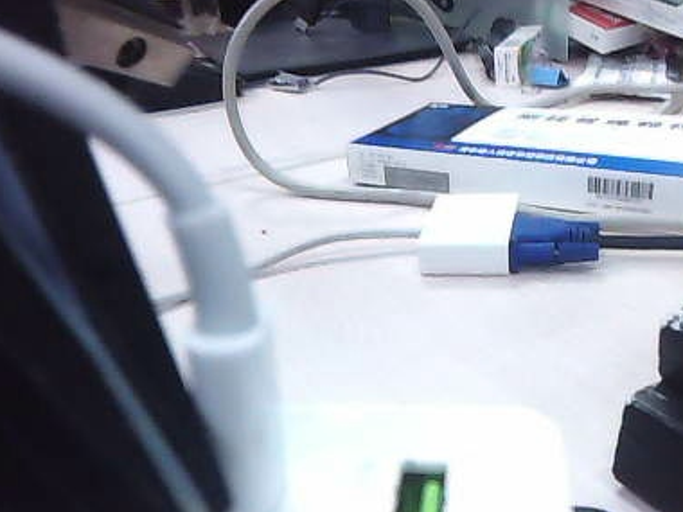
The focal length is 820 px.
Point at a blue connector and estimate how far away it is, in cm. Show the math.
Pixel: (541, 241)
Edges: (509, 242), (597, 242)
Apparent span = 597 - 509 = 88 px
Physical span: about 3.7 cm
Depth = focal length * physical span / apparent span = 820 * 3.7 / 88 = 34.5 cm
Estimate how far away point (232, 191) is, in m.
0.468
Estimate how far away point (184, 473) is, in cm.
6.2
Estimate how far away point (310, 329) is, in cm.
31.8
